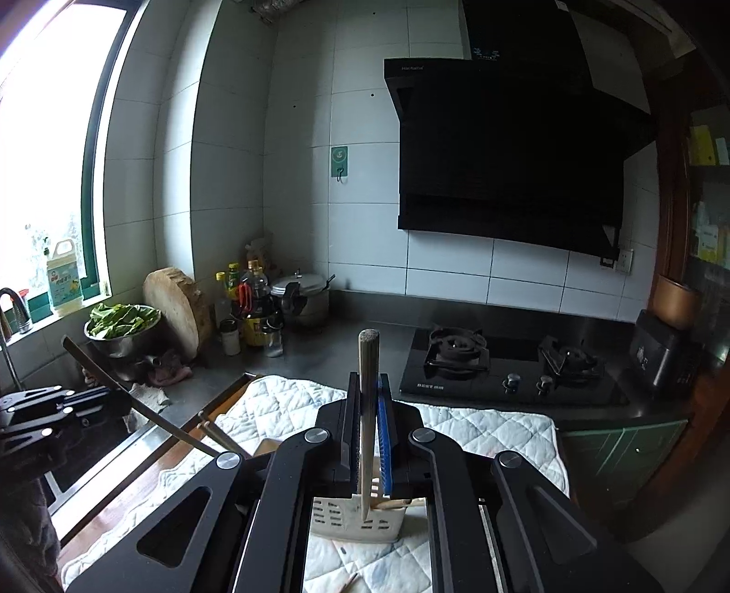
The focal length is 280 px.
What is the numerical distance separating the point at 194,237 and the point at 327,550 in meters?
0.941

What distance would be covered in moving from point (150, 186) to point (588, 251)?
1.687 m

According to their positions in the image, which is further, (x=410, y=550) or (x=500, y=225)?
(x=500, y=225)

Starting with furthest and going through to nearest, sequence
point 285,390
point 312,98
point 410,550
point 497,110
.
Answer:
point 312,98 → point 497,110 → point 285,390 → point 410,550

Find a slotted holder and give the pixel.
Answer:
(352, 521)

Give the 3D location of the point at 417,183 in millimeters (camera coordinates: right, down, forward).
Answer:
(179, -392, 909)

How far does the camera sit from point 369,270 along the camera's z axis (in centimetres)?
113.3

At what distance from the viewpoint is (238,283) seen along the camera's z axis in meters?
0.930

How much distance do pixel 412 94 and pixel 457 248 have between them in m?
0.579

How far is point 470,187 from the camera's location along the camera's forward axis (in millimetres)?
863

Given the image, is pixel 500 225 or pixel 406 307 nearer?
pixel 500 225

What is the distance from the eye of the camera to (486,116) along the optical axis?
0.744 metres

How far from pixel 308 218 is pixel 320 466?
115.8 cm

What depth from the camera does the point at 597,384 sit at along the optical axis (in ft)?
2.110

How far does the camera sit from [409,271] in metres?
1.090

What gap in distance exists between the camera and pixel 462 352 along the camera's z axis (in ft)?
2.639

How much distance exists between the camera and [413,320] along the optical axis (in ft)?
3.631

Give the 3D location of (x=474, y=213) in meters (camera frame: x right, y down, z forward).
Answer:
(0.378, -0.290, 0.895)
